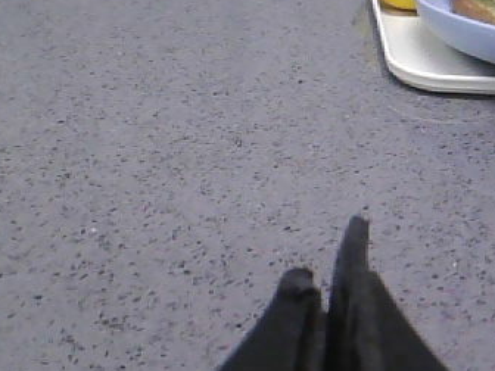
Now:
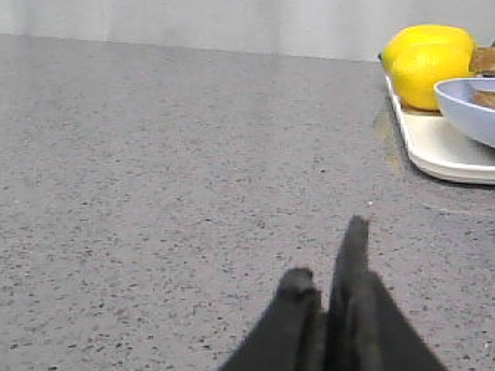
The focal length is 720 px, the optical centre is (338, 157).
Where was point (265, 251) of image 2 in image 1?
[243, 170]
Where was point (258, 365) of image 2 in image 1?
on the gripper
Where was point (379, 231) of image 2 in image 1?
[355, 147]
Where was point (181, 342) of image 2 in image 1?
[162, 267]
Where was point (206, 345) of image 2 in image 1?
[187, 270]
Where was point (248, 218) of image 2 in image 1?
[225, 135]
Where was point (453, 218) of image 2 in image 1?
[428, 131]
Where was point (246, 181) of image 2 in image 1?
[223, 94]
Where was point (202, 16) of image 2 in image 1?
out of view
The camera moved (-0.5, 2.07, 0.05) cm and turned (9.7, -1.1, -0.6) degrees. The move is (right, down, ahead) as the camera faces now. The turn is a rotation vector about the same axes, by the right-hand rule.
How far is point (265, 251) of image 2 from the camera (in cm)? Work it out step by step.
Match in image 1: (243, 170)
Lens distortion: small
Without the rotation = (243, 170) rotated by (-9.7, 1.1, 0.6) degrees = (255, 292)
Disparity in y = 292 − 251 = 41 px
Pixels from centre = 292 − 157 = 135 px
Depth = (focal length × move down − pixels from centre × move ahead) ÷ disparity = (720 × 2.07 − 135 × 0.05) ÷ 41 = (1490.4 − 6.75) ÷ 41 = 1483.65 ÷ 41 = 36.2 cm
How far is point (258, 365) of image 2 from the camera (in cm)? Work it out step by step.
Match in image 1: it moves with the camera, so can't triangulate
Estimated depth ≈ 8.4 cm
